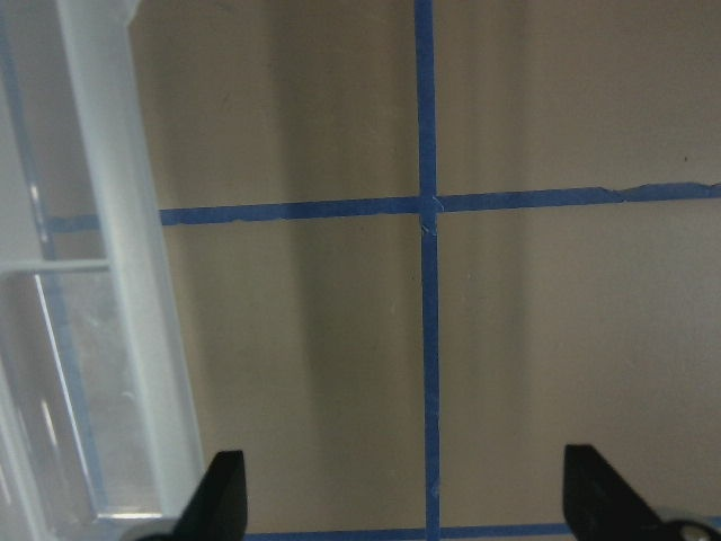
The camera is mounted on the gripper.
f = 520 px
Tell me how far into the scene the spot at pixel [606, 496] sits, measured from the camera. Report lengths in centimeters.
11.9
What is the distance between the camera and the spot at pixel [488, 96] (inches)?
11.6
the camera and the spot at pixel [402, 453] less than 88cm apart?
yes
